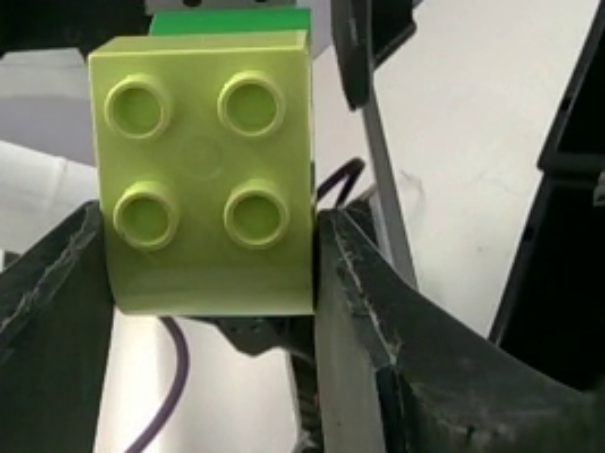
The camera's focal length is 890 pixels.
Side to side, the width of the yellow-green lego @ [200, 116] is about 32 millimeters.
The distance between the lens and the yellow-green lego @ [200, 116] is 131 millimeters.
